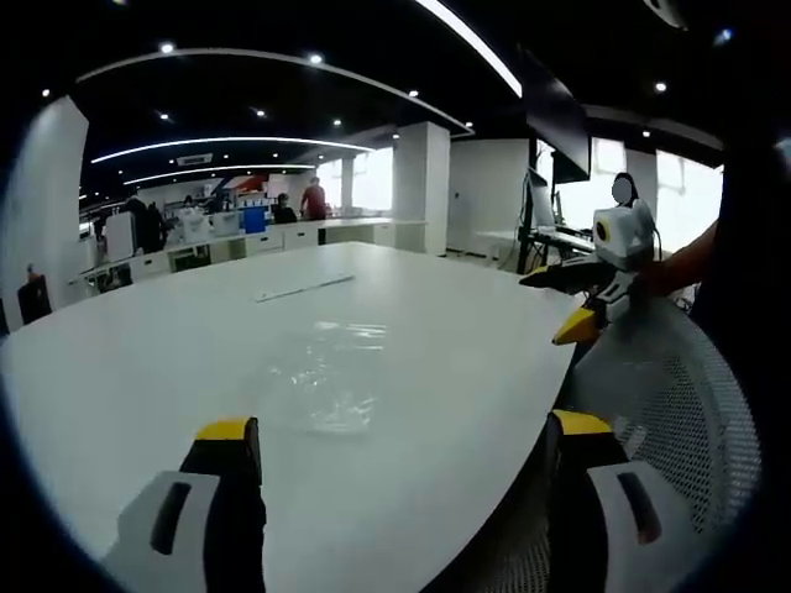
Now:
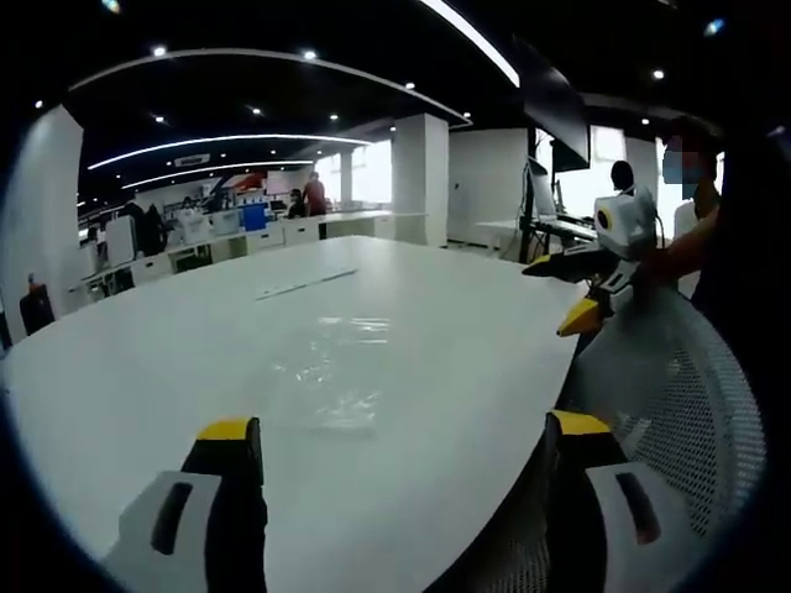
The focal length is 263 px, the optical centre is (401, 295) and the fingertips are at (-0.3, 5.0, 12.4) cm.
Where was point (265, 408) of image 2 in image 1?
[261, 409]
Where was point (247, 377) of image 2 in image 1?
[243, 378]
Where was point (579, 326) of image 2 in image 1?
[575, 335]
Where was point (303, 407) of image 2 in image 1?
[298, 409]
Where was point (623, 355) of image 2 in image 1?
[620, 364]
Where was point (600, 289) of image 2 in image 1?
[596, 299]
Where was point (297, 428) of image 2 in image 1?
[293, 429]
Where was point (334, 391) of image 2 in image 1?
[329, 394]
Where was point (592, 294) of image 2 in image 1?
[589, 304]
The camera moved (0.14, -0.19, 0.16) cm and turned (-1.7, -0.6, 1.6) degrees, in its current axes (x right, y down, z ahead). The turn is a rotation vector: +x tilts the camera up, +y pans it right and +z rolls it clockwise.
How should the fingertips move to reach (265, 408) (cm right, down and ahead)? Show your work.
Match in image 1: (261, 409)
Lens distortion: too large to triangulate
Depth ≈ 24.5 cm
Right of the camera ≈ -15.3 cm
Down from the camera ≈ 12.6 cm
From the fingertips = (right, down, depth) - fingertips = (-15.3, 12.6, 24.5) - (-0.3, 5.0, 12.4) = (-15.0, 7.6, 12.1) cm
Would the fingertips close on that exact spot? no
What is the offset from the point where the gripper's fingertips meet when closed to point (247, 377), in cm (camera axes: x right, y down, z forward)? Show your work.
Match in image 1: (243, 378)
Lens distortion: too large to triangulate
Depth ≈ 29.1 cm
Right of the camera ≈ -20.3 cm
Down from the camera ≈ 10.8 cm
From the fingertips = (right, down, depth) - fingertips = (-20.3, 10.8, 29.1) - (-0.3, 5.0, 12.4) = (-20.0, 5.8, 16.7) cm
Would the fingertips close on that exact spot? no
